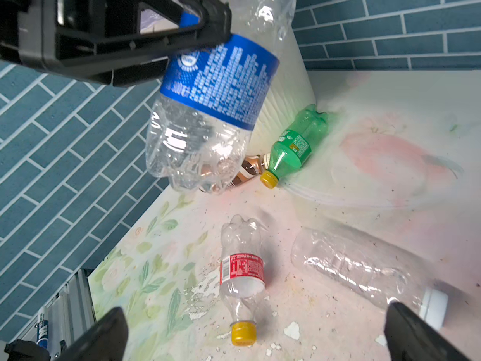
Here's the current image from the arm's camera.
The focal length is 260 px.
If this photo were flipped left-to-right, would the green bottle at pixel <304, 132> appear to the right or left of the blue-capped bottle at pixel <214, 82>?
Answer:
left
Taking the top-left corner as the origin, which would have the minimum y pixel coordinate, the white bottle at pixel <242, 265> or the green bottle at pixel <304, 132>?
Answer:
the green bottle
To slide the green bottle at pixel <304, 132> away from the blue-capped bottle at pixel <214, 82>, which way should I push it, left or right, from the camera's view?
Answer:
right
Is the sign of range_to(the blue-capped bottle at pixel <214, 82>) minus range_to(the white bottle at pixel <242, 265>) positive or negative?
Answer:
negative
